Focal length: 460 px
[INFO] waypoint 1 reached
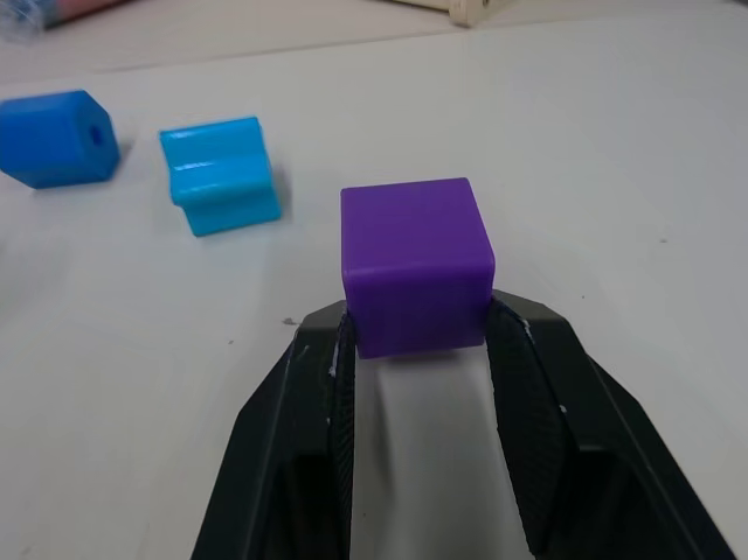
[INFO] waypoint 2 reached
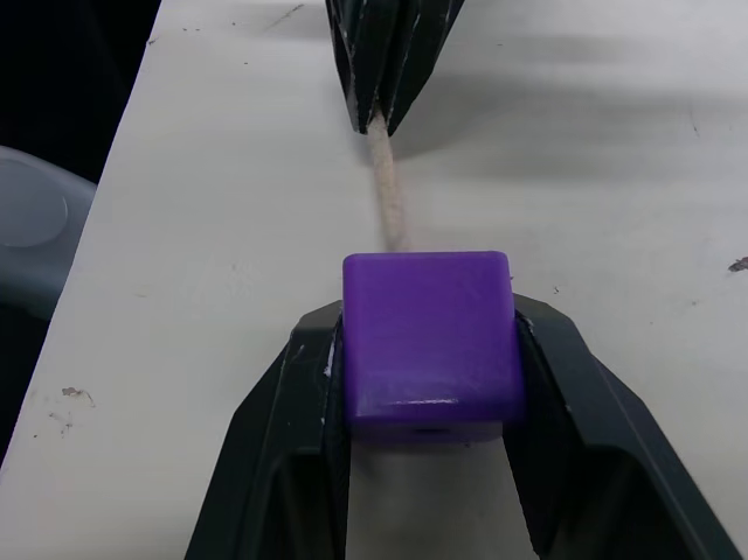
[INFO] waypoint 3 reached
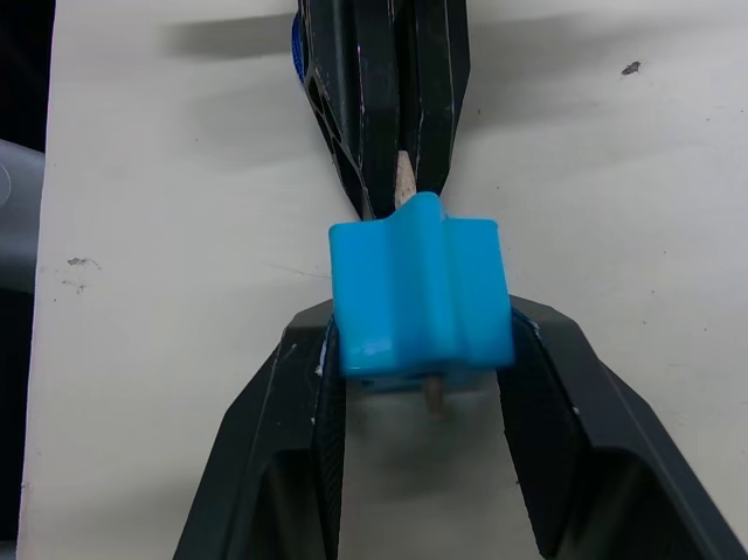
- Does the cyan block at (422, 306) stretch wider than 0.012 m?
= yes
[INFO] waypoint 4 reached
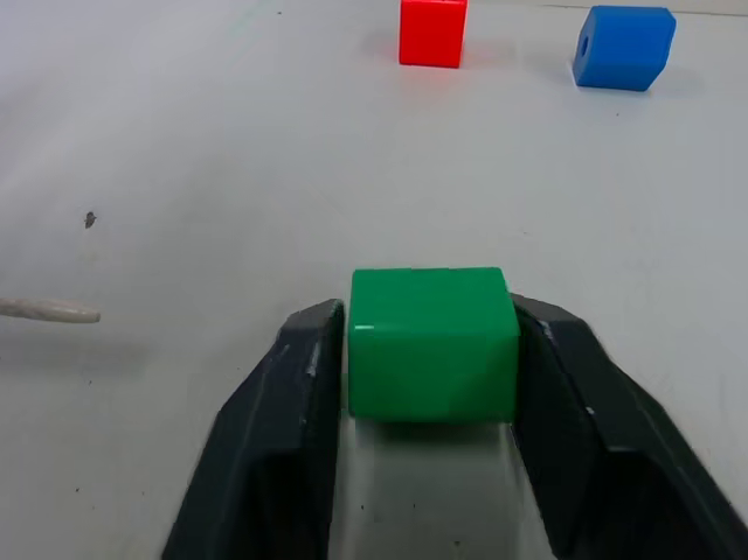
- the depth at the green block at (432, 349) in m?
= 0.079
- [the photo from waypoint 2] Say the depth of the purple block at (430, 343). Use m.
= 0.073
